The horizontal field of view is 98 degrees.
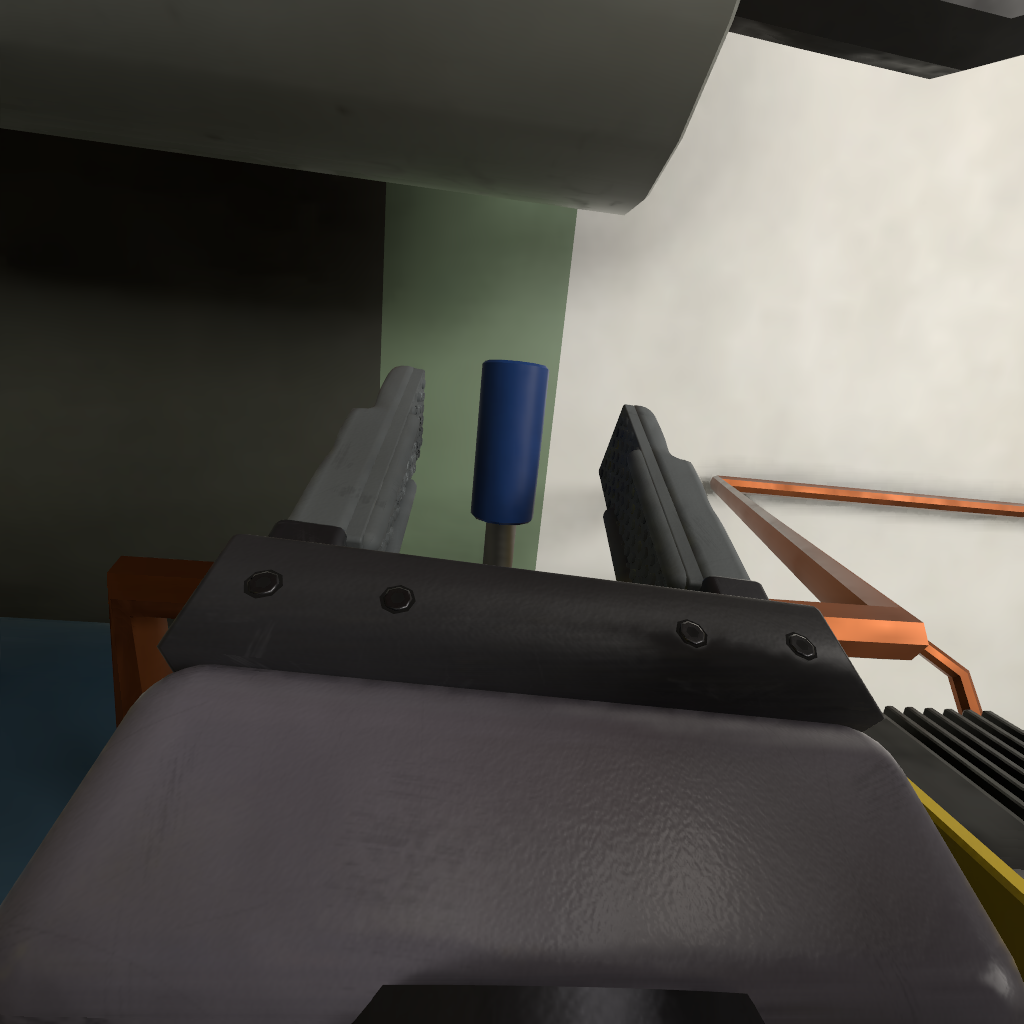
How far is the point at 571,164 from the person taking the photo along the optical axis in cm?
30.2

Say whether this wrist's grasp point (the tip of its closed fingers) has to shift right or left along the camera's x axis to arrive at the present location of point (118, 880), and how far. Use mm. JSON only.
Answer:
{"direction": "left", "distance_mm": 34}

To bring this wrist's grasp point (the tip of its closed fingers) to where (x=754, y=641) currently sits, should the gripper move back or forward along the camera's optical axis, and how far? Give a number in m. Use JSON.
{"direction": "back", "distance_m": 0.083}

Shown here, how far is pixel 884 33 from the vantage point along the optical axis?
31.1 centimetres

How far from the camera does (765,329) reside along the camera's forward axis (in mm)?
746

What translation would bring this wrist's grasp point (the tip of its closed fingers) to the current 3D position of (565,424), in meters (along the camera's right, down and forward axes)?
(0.089, -0.120, 0.611)

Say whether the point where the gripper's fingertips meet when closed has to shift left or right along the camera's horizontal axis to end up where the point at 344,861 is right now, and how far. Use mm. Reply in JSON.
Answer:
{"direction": "left", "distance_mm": 17}

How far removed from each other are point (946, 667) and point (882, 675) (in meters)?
0.530

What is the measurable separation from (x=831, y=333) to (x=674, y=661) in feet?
3.026

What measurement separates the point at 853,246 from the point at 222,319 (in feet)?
3.325

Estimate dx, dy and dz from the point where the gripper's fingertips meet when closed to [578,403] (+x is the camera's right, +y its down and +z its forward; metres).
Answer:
(0.110, -0.154, 0.604)

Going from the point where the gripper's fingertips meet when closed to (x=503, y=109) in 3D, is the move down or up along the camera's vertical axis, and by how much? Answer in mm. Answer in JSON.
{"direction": "up", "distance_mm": 209}

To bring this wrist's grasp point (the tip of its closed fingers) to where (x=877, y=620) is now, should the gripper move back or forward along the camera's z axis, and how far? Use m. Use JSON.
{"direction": "forward", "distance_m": 0.059}

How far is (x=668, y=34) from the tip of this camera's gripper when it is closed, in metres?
0.241

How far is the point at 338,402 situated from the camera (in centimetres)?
73.1

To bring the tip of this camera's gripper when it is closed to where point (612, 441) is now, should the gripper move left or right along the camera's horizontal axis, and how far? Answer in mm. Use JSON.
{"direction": "right", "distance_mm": 31}

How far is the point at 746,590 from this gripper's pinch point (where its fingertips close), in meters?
0.089

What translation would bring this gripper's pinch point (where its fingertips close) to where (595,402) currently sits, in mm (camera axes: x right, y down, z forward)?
(139, -156, 605)

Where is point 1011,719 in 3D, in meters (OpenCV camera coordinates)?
(1.081, 0.449, 0.965)

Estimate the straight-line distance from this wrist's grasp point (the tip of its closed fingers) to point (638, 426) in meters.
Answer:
0.040
